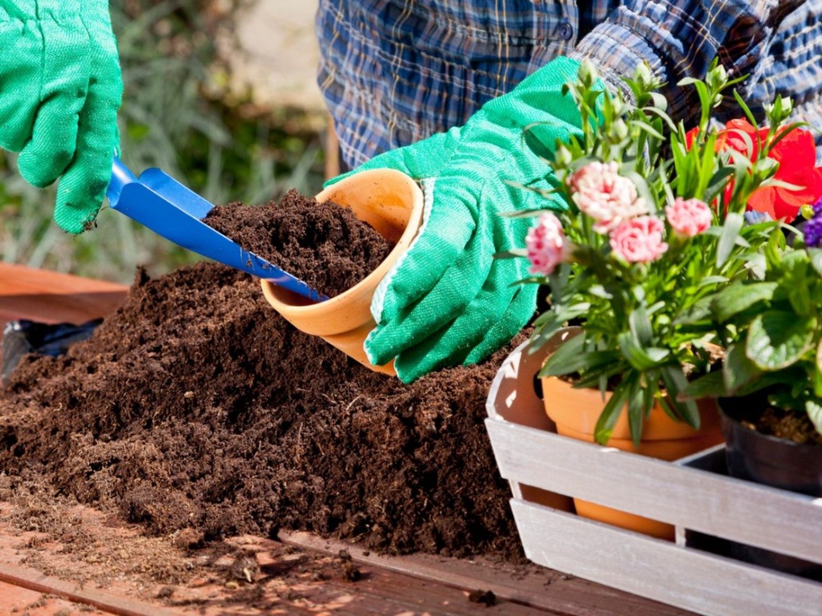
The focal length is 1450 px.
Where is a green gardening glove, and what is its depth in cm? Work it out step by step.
Location: (469, 230)
Edges: (408, 380), (560, 58)
Apparent span = √((560 - 408)² + (380 - 58)²) = 356 px
Actual span ≈ 22.0 cm
Distance from the camera = focal length · actual span / apparent span = 1450 · 22.0 / 356 = 89.6 cm
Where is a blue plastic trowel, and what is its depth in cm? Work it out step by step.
Location: (188, 222)
Edges: (113, 176), (325, 299)
Apparent span = √((325 - 113)² + (299 - 176)²) = 245 px
Actual span ≈ 15.0 cm
Distance from the camera = focal length · actual span / apparent span = 1450 · 15.0 / 245 = 88.8 cm
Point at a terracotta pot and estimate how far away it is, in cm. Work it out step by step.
Location: (354, 304)
Edges: (325, 340), (397, 171)
Apparent span = √((397 - 325)² + (340 - 171)²) = 184 px
Actual span ≈ 11.4 cm
Distance from the camera = focal length · actual span / apparent span = 1450 · 11.4 / 184 = 89.8 cm
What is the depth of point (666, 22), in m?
0.946
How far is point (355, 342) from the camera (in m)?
0.891
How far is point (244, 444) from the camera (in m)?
0.896
